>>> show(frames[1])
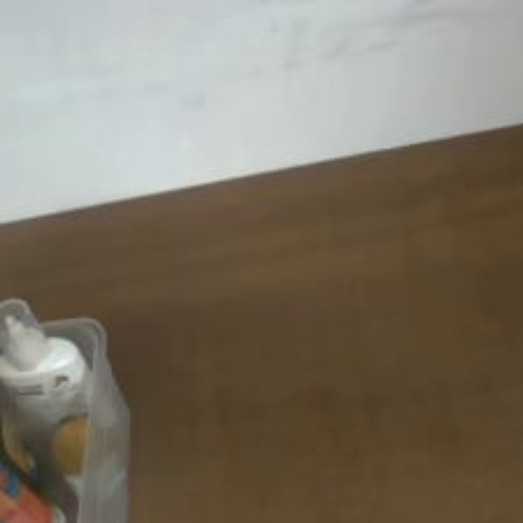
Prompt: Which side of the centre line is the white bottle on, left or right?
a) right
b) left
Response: b) left

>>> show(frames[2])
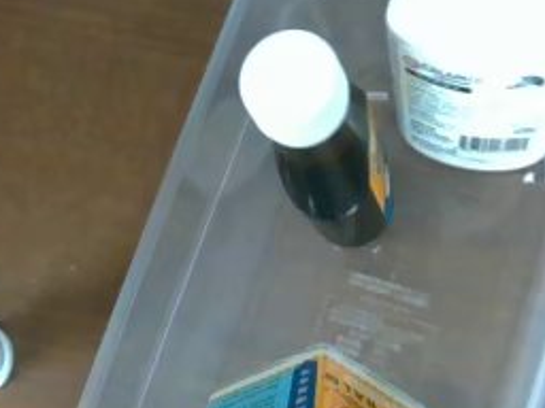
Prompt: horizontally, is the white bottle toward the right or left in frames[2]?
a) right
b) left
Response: a) right

